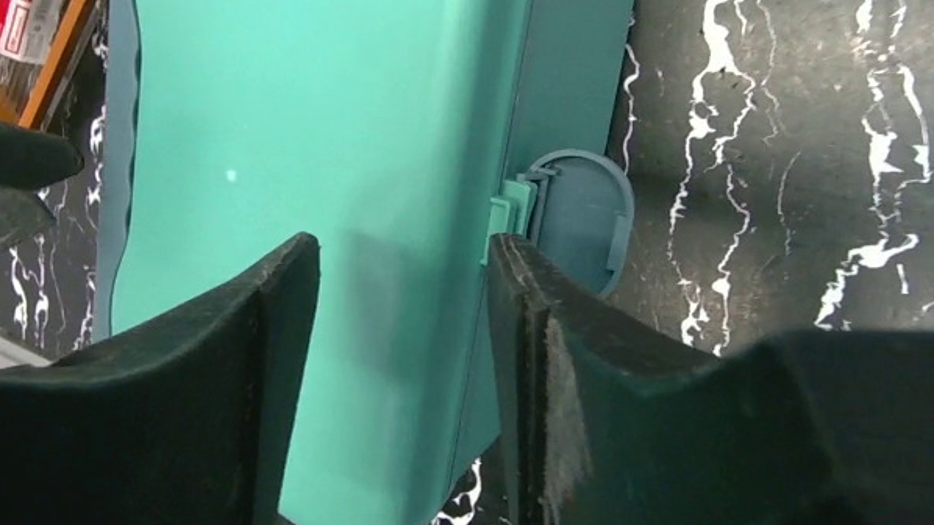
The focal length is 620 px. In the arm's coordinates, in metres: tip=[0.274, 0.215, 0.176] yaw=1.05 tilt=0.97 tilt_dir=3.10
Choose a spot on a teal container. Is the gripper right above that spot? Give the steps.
Teal container: at (369, 19)
Spot straight below the gripper: (418, 239)
Gap right in the image ≈ -0.015 m
Gap up in the image ≈ 0.056 m
Image right, in the arm's axes = (cos(yaw), sin(yaw)) = (cos(1.05), sin(1.05)) = (0.498, 0.867)
Image up, in the arm's axes = (-sin(yaw), cos(yaw)) = (-0.867, 0.498)
Move = gap right · image right + gap up · image up = -0.015 · (0.498, 0.867) + 0.056 · (-0.867, 0.498) = (-0.056, 0.015) m
Goal = tip + move = (0.274, 0.215) + (-0.056, 0.015) = (0.218, 0.230) m
Length of the move = √((-0.056)² + 0.015²) = 0.058 m
Lined up (within 0.02 m)? 0.058 ≥ 0.02, so no
